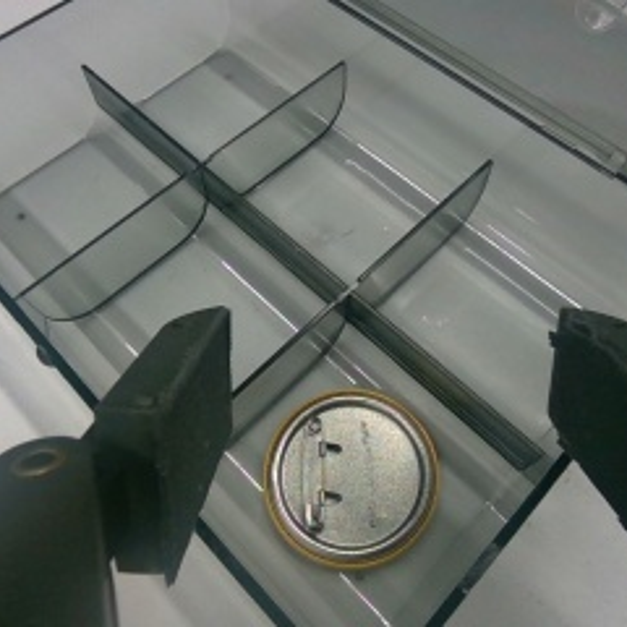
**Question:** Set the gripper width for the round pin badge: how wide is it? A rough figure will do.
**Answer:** About 4 centimetres.

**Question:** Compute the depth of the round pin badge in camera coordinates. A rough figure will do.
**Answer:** About 14 centimetres.

